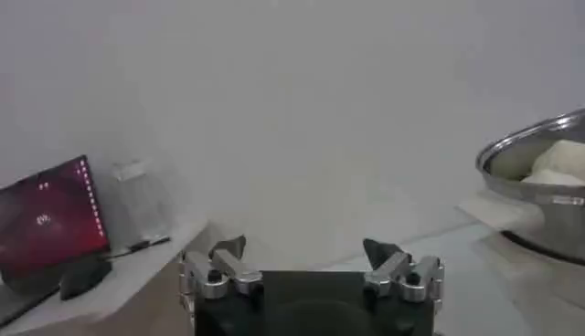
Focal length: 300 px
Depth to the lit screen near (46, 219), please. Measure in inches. Approx. 31 in.
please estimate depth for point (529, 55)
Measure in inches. Approx. 23 in.
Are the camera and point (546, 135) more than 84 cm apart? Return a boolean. False
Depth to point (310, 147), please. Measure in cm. Approx. 69 cm.
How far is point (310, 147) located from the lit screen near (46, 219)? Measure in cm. Approx. 72 cm.
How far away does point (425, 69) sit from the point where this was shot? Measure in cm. Approx. 61 cm.
